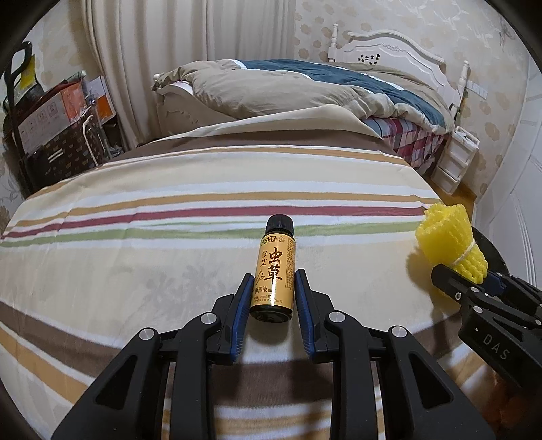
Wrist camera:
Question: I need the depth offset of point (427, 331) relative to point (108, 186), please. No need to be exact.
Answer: Around -9 centimetres

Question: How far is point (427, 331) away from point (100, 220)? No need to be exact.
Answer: Around 31 centimetres

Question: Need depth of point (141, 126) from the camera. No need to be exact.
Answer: Around 135 centimetres

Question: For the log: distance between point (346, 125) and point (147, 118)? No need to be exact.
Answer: Around 176 centimetres

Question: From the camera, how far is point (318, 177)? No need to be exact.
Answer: Around 22 centimetres

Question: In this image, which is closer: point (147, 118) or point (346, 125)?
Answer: Point (346, 125)

